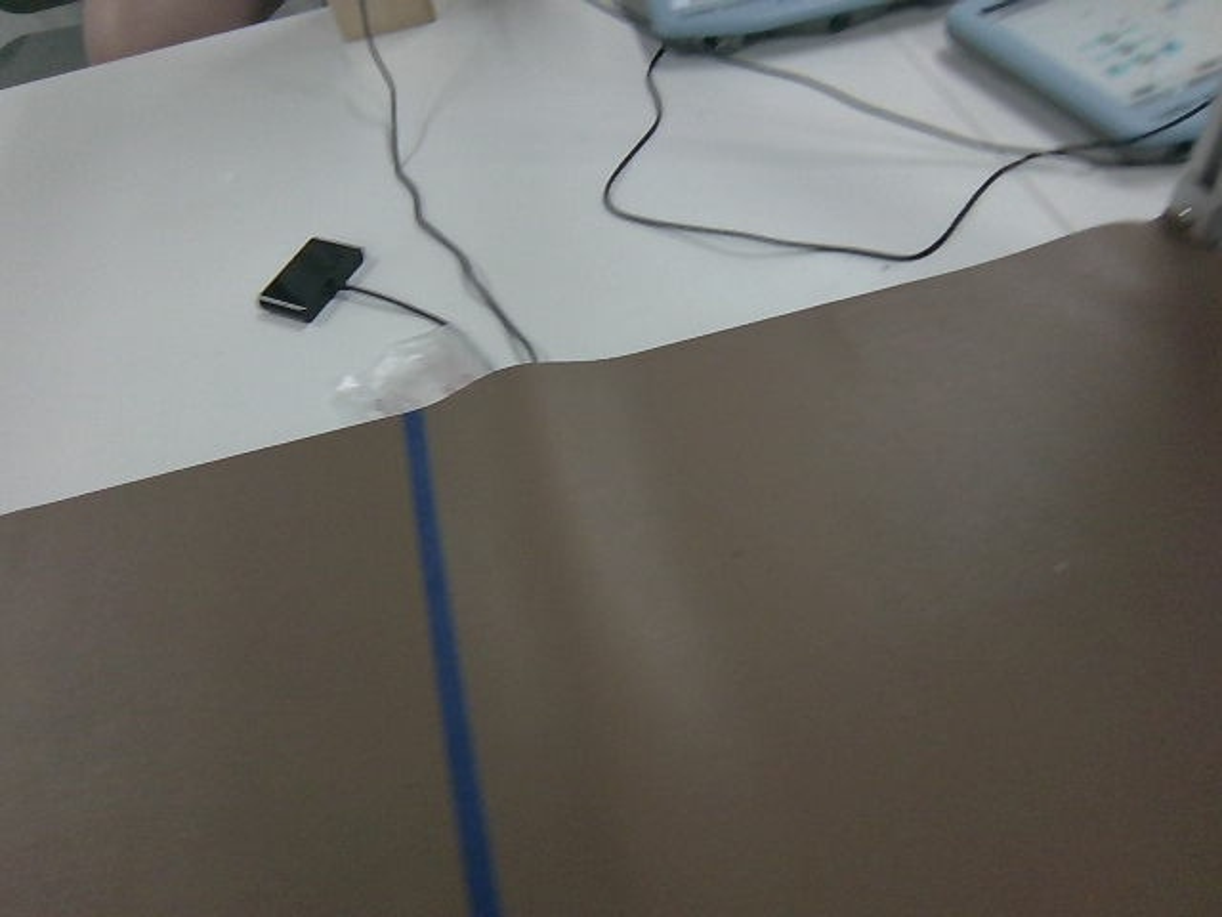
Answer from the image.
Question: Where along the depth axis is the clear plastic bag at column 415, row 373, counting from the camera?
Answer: Looking through the camera, the clear plastic bag at column 415, row 373 is about 51.6 cm away.

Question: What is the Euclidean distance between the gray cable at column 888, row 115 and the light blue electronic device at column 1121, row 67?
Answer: As the crow flies, the gray cable at column 888, row 115 to the light blue electronic device at column 1121, row 67 is 14.9 cm.

